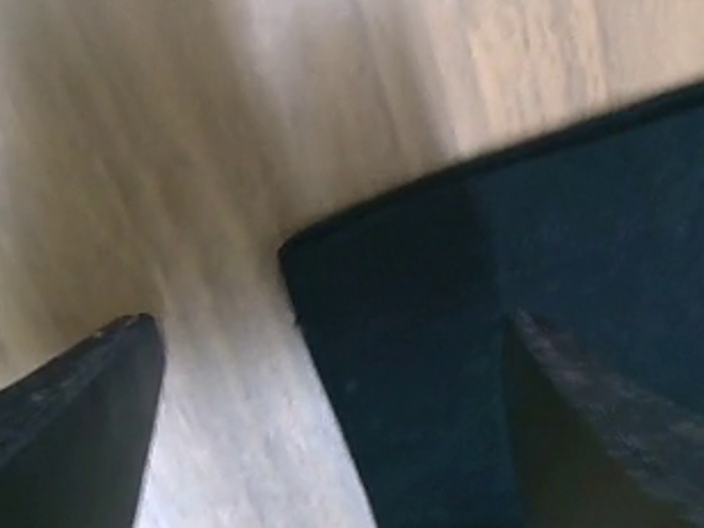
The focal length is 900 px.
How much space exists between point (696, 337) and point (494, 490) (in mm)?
49

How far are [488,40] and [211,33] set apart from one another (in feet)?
0.148

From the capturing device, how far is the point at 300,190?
0.150 metres

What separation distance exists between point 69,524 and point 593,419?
63 mm

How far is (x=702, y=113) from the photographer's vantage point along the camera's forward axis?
0.157m

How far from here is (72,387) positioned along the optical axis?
0.111 m

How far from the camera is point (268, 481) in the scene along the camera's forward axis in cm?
16.7

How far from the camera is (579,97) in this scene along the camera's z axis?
0.504ft

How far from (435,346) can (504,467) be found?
0.102ft

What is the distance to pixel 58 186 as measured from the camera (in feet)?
0.464

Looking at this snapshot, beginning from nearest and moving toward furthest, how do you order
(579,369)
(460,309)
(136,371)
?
1. (579,369)
2. (136,371)
3. (460,309)

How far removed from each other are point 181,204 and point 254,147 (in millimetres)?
15

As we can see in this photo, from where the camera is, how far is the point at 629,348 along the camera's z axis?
17.2 cm

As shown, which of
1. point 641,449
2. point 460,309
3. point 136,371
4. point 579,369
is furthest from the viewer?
point 460,309

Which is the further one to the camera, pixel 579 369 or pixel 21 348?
pixel 21 348

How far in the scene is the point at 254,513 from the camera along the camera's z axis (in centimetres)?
16.9

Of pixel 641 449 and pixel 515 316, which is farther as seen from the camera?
pixel 515 316

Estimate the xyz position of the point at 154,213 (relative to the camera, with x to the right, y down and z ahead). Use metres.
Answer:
(-0.032, -0.008, 0.146)

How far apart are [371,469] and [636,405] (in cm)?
7.8

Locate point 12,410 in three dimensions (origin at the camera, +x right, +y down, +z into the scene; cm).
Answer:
(-3.8, 1.7, 10.2)

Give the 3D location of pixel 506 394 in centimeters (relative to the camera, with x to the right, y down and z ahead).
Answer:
(2.9, 2.4, 16.8)

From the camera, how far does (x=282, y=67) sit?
14.2 centimetres

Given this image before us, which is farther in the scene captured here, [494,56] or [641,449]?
[494,56]
